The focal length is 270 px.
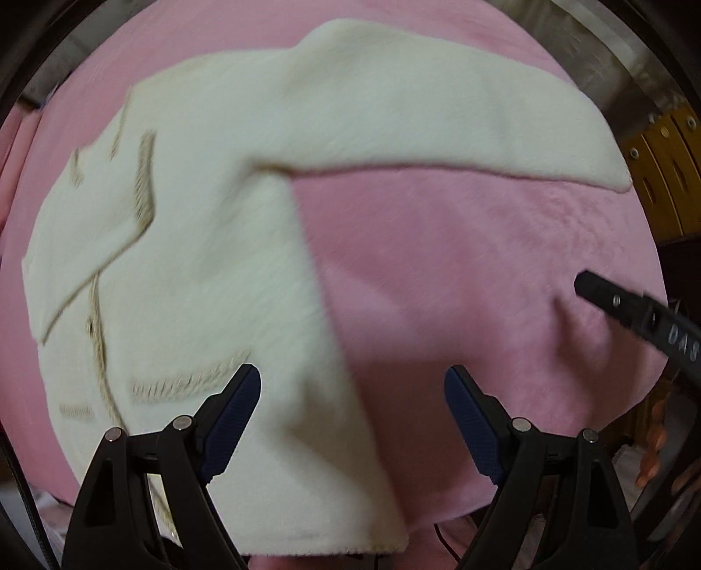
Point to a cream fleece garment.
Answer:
(210,228)

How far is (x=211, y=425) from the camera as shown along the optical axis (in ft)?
0.23

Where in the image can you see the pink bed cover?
(460, 272)
